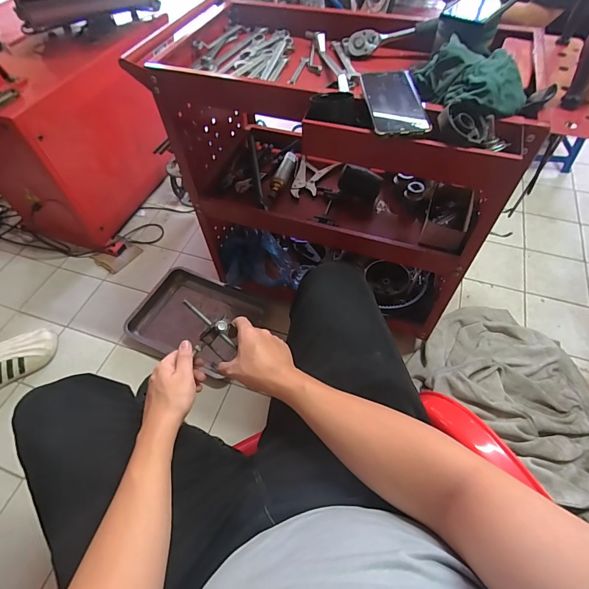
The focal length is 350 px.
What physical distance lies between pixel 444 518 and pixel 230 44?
88.5 centimetres

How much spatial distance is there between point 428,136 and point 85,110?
1.055m

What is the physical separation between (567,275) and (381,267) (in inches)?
24.35

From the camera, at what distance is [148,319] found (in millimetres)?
1111

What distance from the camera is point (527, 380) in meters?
0.923

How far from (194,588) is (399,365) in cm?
32.1

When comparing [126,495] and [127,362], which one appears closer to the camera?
[126,495]

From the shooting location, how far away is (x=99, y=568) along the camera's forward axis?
0.296 m

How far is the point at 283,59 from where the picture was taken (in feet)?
2.256

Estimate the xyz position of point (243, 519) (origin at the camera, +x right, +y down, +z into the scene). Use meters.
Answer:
(-0.054, 0.239, 0.372)

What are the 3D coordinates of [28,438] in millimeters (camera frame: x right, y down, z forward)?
(-344, 186, 452)

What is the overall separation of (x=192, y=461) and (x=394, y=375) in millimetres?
271

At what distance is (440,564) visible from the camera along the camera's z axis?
28.1 centimetres

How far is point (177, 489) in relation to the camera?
0.390 meters

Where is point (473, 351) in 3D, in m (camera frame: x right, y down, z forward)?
(0.506, 0.162, 0.990)

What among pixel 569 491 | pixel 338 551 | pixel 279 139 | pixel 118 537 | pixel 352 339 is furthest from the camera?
pixel 279 139

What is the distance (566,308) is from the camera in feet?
3.498

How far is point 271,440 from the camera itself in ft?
1.505

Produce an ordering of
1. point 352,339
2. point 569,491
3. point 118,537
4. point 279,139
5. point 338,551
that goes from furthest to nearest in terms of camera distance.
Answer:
point 279,139 > point 569,491 > point 352,339 > point 118,537 > point 338,551

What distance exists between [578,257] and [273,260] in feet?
3.220

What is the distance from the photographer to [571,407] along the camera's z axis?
89.9cm

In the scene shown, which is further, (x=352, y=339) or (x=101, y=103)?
(x=101, y=103)

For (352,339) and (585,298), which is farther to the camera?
(585,298)
